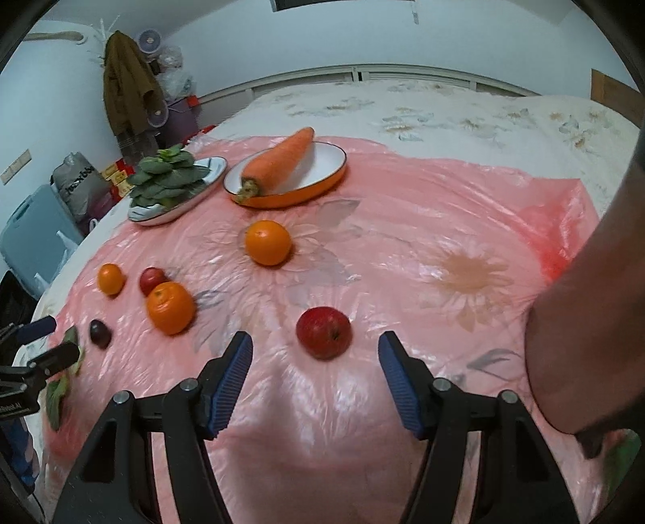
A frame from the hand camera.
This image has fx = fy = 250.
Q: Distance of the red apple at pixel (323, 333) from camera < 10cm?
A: Nope
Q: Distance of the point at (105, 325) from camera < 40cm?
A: Yep
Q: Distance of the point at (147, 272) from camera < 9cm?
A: Nope
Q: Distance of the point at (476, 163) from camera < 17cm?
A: Nope
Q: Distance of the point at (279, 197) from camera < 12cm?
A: Nope
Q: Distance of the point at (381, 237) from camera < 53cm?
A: Yep
